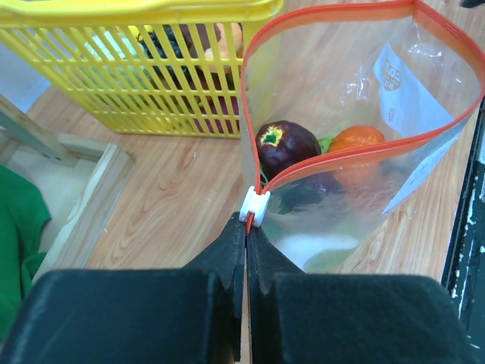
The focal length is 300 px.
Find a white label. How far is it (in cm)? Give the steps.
Position in the image: (411, 111)
Opposite edges: (381, 115), (420, 81)
Size in pixels = √((420 - 381)² + (115 - 81)²) = 52 px
Actual size ≈ 4.1 cm
Depth = focal length × actual size / size in pixels = 300 × 4.1 / 52 = 23.7 cm
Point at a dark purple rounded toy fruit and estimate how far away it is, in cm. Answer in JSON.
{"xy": [285, 143], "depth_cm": 26.2}
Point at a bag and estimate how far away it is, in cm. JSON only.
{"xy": [388, 67], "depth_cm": 22.9}
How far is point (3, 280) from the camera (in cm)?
29.5
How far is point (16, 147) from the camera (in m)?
0.49
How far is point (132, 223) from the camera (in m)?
0.41
